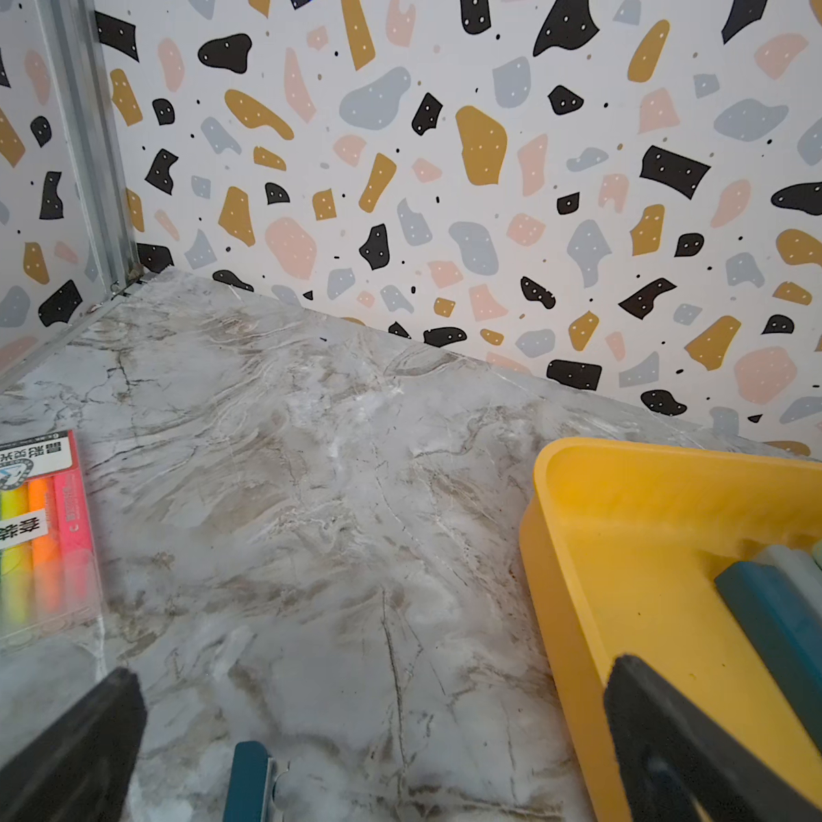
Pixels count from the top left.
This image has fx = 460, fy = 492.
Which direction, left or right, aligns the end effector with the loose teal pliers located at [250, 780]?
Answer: left
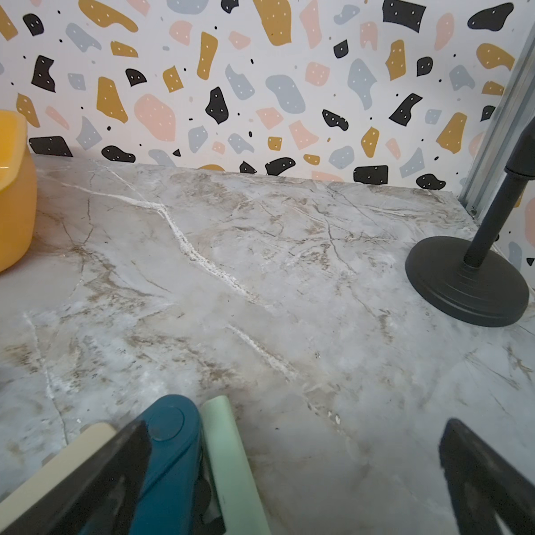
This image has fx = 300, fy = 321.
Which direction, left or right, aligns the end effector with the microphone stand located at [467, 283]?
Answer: right
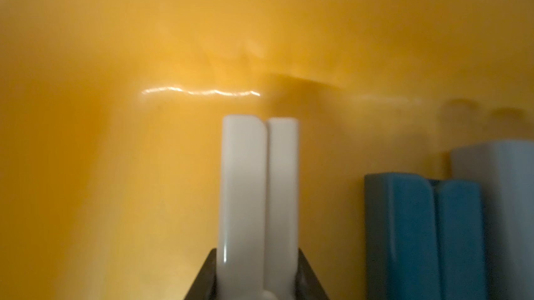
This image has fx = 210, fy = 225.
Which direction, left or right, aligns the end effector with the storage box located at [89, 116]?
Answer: left
